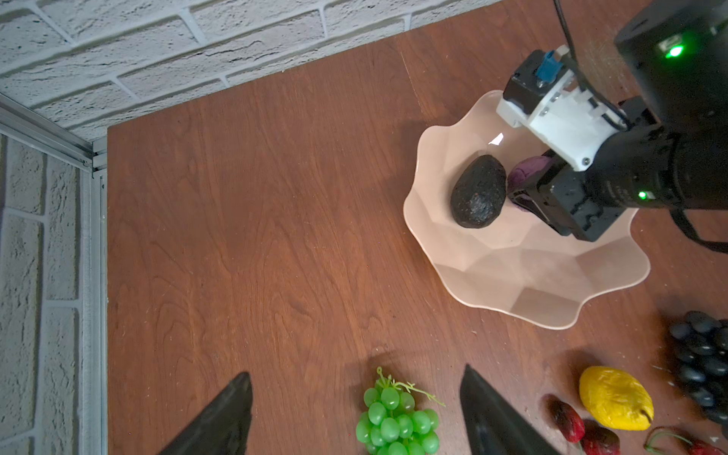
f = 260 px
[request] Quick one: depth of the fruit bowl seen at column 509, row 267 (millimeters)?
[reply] Around 310mm
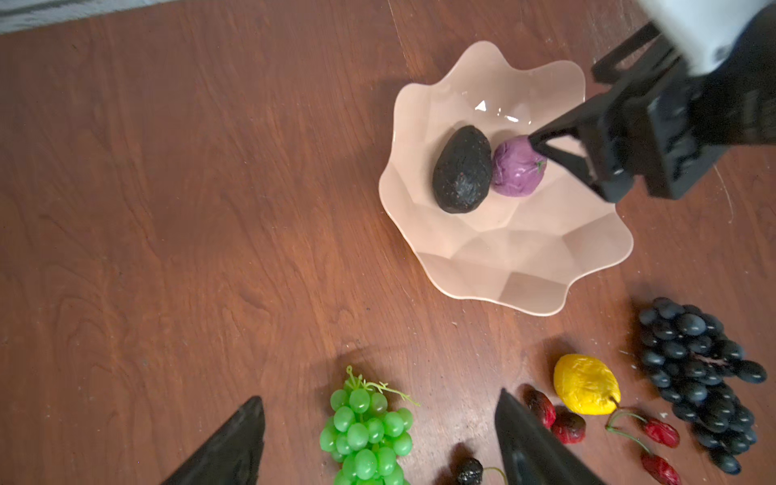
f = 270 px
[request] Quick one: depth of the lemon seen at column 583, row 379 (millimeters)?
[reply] Around 262mm
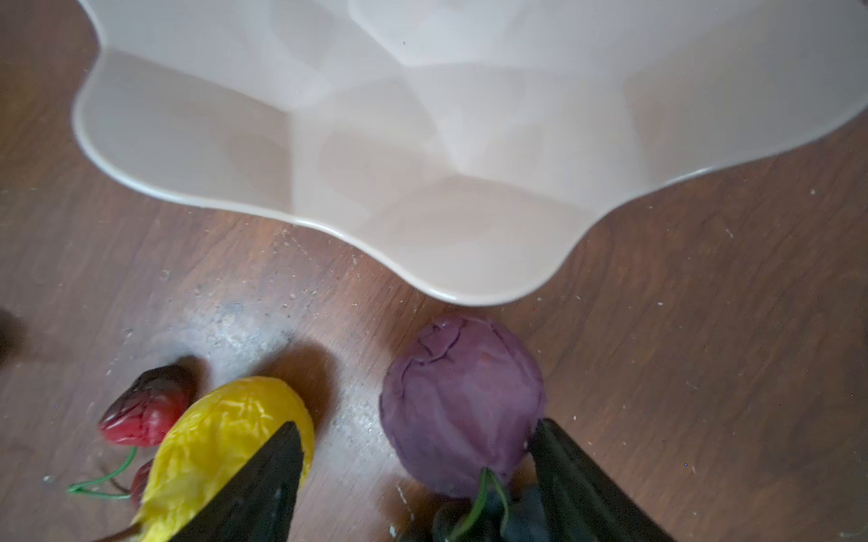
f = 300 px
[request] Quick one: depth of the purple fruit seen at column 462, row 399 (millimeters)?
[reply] Around 95mm
